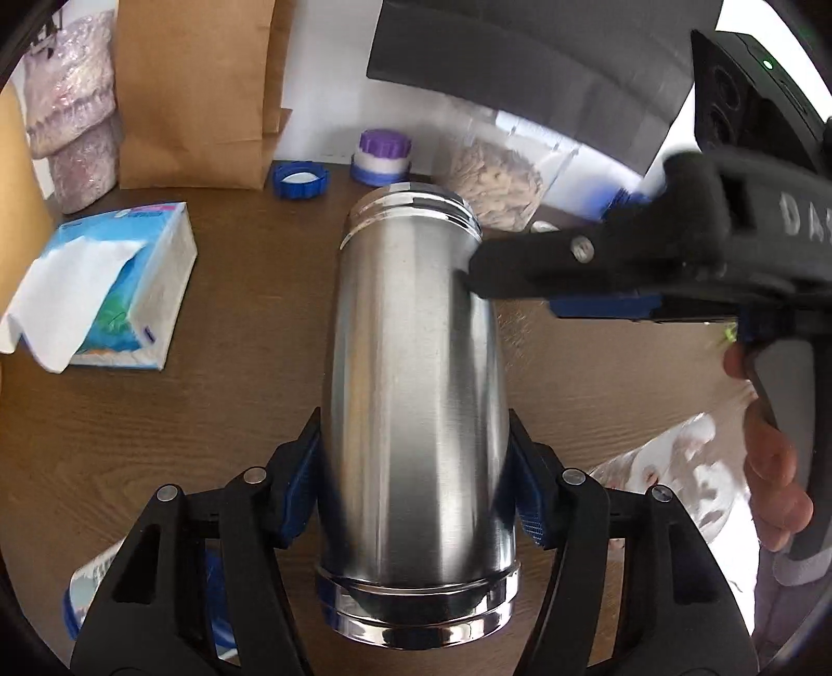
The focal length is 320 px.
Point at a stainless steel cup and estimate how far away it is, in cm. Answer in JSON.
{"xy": [416, 416], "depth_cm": 7.7}
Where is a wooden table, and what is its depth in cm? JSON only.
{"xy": [156, 416], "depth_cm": 13.2}
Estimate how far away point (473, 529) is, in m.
0.068
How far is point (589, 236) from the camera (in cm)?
6.5
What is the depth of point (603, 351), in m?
0.246
